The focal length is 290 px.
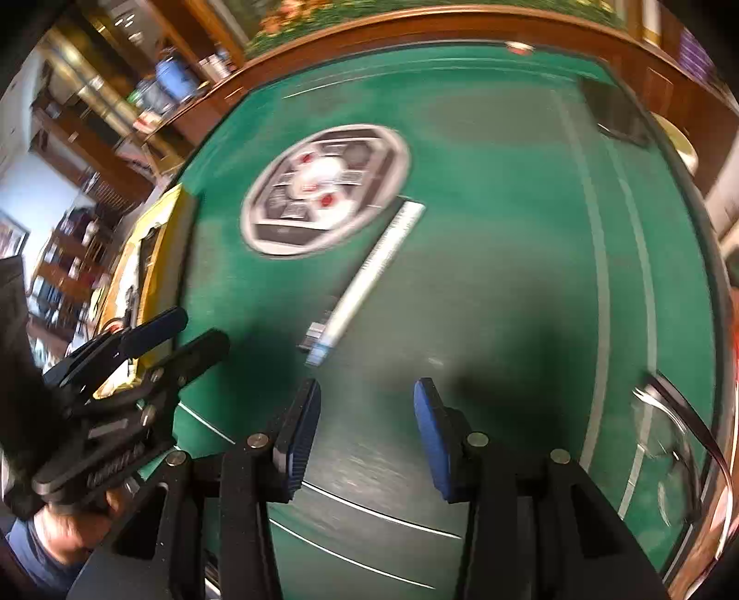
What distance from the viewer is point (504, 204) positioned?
0.638 feet

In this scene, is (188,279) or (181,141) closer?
(188,279)

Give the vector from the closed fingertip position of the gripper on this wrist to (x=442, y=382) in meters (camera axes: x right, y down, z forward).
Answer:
(0.045, 0.007, 0.037)

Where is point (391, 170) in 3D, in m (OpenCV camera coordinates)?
(0.022, -0.132, 0.244)

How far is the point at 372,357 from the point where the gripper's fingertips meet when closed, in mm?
58

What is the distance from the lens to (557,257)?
16.7 centimetres

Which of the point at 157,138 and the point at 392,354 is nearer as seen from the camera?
the point at 392,354

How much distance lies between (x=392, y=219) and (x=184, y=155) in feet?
7.778

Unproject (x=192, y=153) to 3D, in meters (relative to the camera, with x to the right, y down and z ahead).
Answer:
(-0.390, -0.350, 0.472)

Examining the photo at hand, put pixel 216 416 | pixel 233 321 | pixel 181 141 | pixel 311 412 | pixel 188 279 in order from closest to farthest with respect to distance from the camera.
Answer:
pixel 311 412 < pixel 216 416 < pixel 233 321 < pixel 188 279 < pixel 181 141

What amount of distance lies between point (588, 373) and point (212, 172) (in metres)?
0.549

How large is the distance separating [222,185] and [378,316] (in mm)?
331

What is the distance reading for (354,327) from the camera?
0.654 ft

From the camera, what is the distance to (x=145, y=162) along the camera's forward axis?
2.456 m

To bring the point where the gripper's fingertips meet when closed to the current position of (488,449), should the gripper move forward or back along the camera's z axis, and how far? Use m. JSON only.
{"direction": "back", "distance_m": 0.056}

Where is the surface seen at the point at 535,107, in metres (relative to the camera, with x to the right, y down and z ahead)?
(0.193, -0.235, 0.223)

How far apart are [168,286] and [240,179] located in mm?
176

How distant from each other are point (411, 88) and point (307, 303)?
32.7cm

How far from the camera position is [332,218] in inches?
9.60

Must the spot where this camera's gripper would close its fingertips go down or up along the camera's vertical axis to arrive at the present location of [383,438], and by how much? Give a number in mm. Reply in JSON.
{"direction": "down", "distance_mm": 43}

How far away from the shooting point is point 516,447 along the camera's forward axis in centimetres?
13.7

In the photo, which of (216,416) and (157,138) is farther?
(157,138)

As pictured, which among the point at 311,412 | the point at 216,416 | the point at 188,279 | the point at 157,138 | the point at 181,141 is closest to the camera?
the point at 311,412

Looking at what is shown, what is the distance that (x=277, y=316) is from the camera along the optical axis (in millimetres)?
226

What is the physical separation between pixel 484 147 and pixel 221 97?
1.560m

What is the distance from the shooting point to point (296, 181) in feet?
0.932

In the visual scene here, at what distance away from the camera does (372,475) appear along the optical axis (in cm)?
15.8
